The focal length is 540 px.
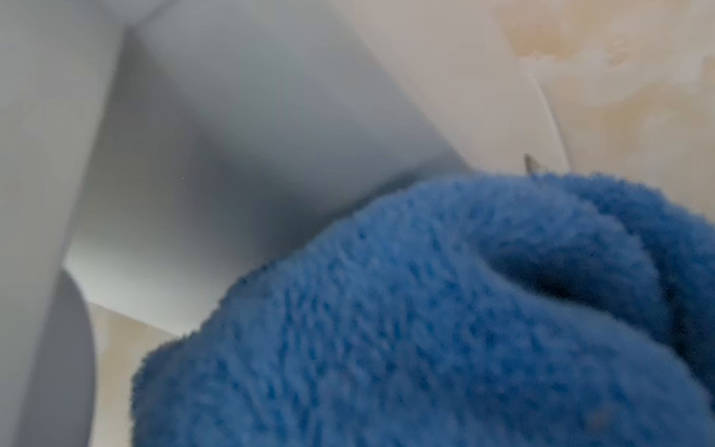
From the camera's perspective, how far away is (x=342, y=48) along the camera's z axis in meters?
0.058

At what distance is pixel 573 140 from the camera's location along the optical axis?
0.194 meters

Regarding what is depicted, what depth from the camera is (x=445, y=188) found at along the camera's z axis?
0.061 meters

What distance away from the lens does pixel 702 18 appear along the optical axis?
0.185m

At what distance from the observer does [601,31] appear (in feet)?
0.662

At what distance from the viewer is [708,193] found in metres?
0.168

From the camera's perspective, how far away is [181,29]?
5.2cm

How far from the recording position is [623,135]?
0.611 ft
